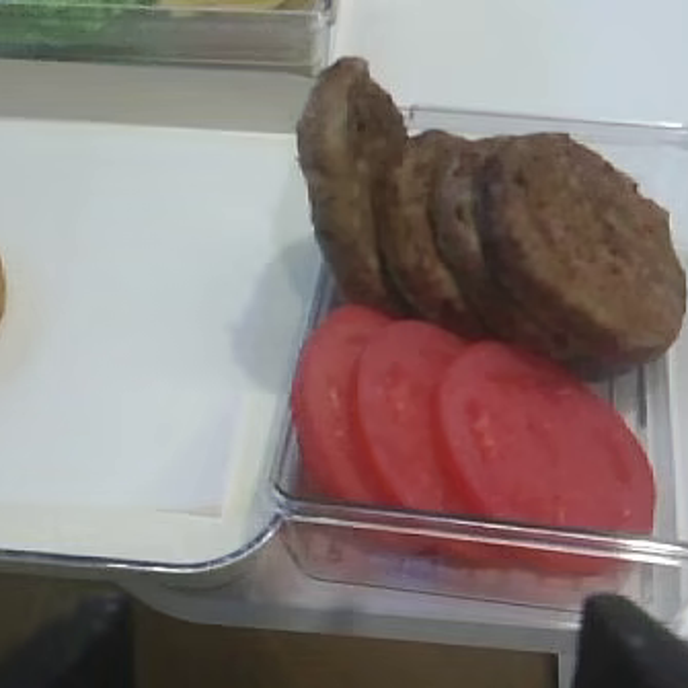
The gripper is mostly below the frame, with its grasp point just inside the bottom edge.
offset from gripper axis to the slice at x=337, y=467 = 5 millimetres to the left / 38 millimetres down
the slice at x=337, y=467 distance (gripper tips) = 163 millimetres
